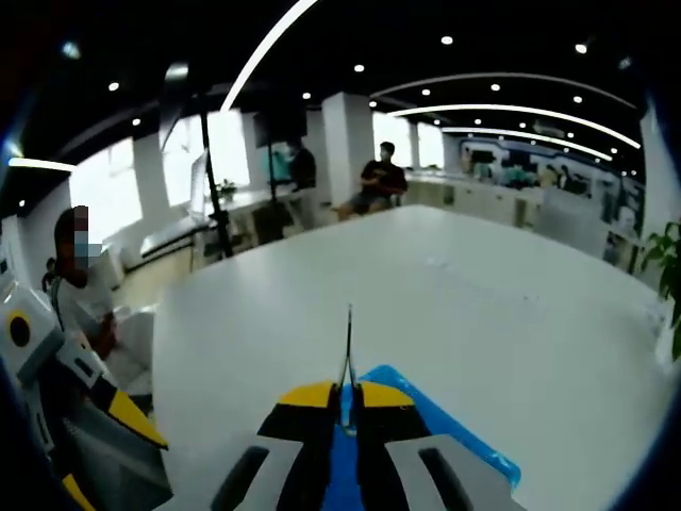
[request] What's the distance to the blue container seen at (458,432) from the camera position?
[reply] The depth is 0.13 m.
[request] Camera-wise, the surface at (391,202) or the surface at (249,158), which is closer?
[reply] The surface at (391,202) is nearer the lens.
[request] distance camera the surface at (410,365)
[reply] Looks like 0.25 m.
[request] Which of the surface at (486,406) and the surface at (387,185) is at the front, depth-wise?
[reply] The surface at (486,406) is the nearer one.
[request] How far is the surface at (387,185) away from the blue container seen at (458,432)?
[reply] Just about 2.47 m.
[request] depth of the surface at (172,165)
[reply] The surface at (172,165) sits about 2.67 m away.
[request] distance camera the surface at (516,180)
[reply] The depth is 3.56 m.
